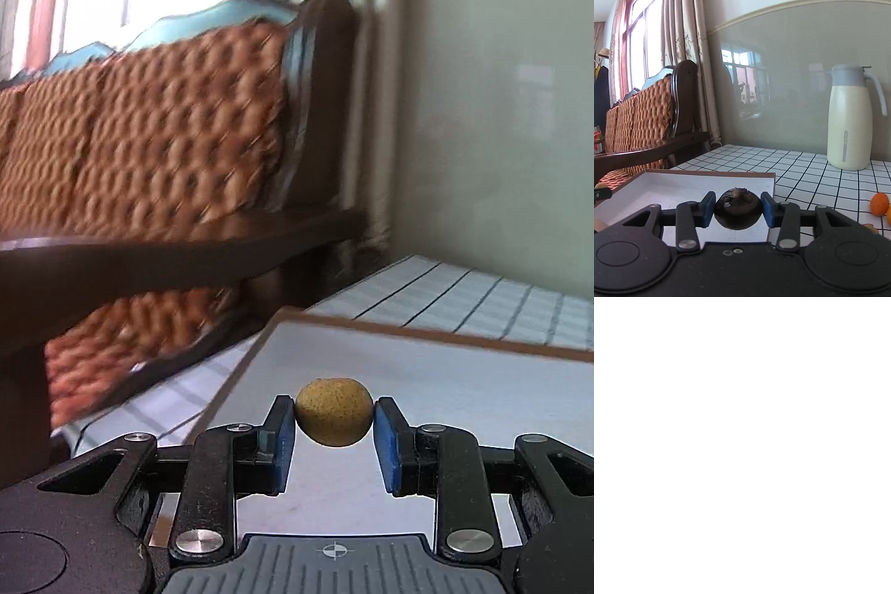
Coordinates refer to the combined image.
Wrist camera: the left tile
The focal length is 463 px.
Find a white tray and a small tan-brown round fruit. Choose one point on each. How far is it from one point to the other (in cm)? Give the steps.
White tray: pixel (552, 396), depth ≈ 32.7 cm
Small tan-brown round fruit: pixel (334, 411), depth ≈ 13.0 cm
Difference across the image ≈ 17.5 cm
Depth difference = 32.7 - 13.0 = 19.7 cm
Total distance = √(difference across the image² + depth difference²) = √(17.5² + 19.7²) = 26.4 cm
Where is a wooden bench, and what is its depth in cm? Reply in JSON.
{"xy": [120, 168], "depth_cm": 73.5}
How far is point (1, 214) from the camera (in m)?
1.003
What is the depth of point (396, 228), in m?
0.753
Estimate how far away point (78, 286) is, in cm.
29.7
